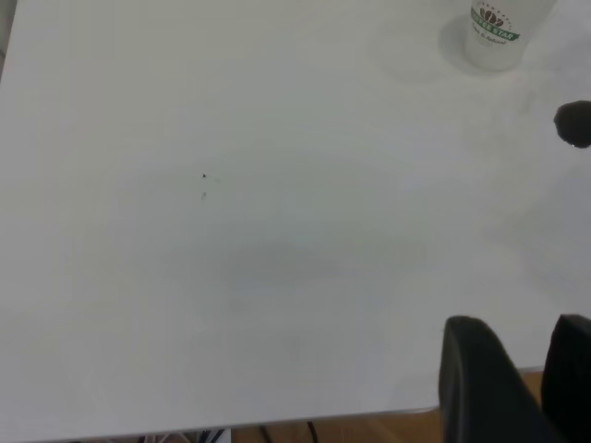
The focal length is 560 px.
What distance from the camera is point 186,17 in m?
0.64

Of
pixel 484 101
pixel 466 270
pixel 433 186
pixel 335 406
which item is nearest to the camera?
pixel 335 406

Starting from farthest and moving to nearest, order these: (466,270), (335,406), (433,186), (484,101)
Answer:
1. (484,101)
2. (433,186)
3. (466,270)
4. (335,406)

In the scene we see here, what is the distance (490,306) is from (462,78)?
0.824 ft

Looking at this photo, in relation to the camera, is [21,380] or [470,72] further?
[470,72]

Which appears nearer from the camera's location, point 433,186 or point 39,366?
point 39,366

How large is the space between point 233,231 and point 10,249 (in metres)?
0.20

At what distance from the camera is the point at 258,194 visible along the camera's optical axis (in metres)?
0.54

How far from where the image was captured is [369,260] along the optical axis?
0.51m

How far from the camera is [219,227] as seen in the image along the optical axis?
0.52 metres

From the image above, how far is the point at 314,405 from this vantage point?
45.2 cm

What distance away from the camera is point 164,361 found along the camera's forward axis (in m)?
0.47

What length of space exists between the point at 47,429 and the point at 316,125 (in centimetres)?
36.1

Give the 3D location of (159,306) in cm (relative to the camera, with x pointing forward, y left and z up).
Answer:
(49.0, 12.3, -6.8)

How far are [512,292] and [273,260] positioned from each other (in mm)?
209

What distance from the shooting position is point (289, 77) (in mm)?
603

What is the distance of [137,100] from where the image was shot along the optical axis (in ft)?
1.94

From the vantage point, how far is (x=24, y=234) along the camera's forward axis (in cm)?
52.3

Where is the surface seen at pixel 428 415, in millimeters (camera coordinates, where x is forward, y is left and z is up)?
(450, -100, -148)

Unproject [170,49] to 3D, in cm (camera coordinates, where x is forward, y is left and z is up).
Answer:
(62.2, 14.4, 19.6)

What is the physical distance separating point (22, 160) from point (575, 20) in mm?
604

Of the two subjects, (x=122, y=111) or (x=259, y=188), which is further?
(x=122, y=111)

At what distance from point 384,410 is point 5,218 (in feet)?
1.26
